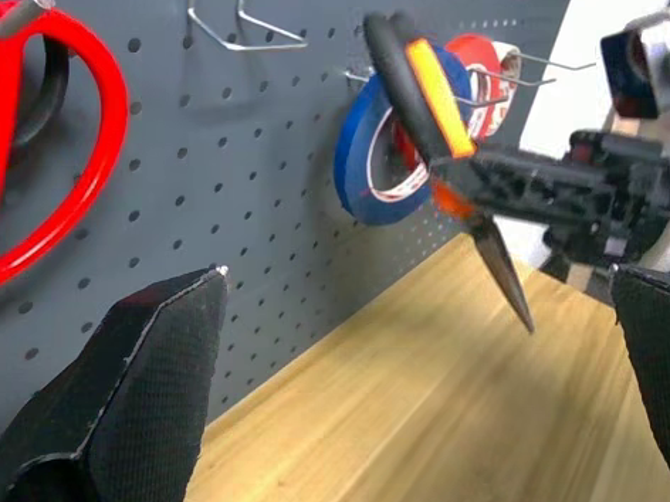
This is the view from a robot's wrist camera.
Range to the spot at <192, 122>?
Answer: I'd say 9.4 inches.
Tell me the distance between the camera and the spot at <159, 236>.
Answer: I'd estimate 10.0 inches.
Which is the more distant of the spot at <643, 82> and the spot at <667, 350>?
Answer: That's the spot at <643, 82>.
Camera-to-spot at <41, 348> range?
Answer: Its depth is about 9.2 inches.
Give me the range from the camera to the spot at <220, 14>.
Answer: Its depth is about 8.8 inches.
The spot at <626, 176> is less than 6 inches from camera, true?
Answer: no
